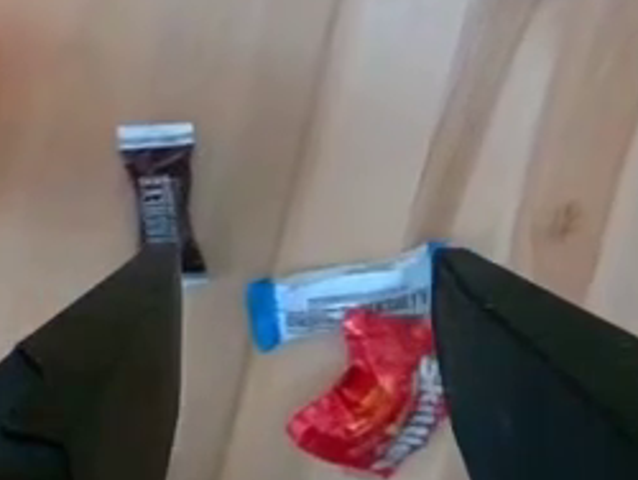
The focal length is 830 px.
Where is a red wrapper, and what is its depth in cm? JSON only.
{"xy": [366, 425], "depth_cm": 35.4}
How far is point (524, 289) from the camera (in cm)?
9.1
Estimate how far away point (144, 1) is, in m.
0.362
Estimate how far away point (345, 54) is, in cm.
36.2
